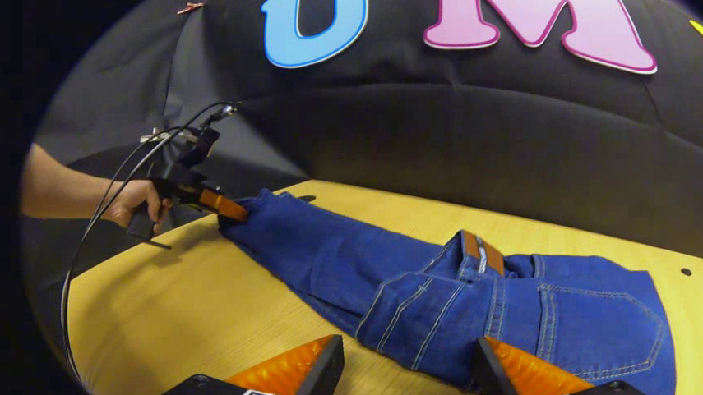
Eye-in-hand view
Prompt: Is point column 597, row 136 located more distant from the camera compared to point column 274, row 103?
Response: No

Prompt: Find the distance between point column 564, row 216 and the camera.
Response: 33.1 cm

Prompt: Check the photo: how much farther is point column 219, row 101 than point column 420, row 148?
Response: 27.5 cm

Prompt: Let me know the depth of point column 404, row 48.
Response: 36.4 cm

